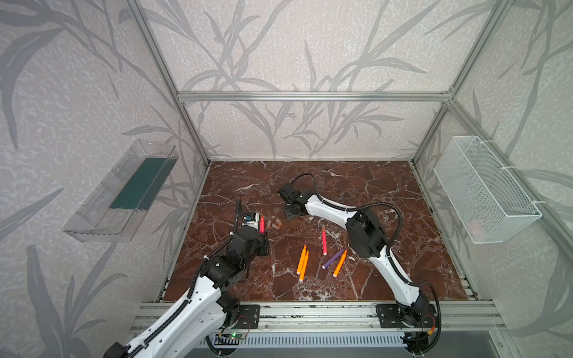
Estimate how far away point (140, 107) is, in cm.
78.2
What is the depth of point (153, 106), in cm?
85.0
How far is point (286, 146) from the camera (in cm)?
121.7
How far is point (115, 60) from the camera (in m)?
0.679
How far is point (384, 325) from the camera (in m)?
0.733
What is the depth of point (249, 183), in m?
1.136
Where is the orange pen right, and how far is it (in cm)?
(337, 269), 84.9 cm
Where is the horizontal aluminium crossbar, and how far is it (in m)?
(430, 97), 0.968 m
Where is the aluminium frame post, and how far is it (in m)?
(155, 46), 0.800 m
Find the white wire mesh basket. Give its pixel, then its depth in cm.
(499, 212), 61.4 cm
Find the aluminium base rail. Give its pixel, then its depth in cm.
(245, 317), 74.5 cm
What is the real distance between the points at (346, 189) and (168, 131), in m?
0.858
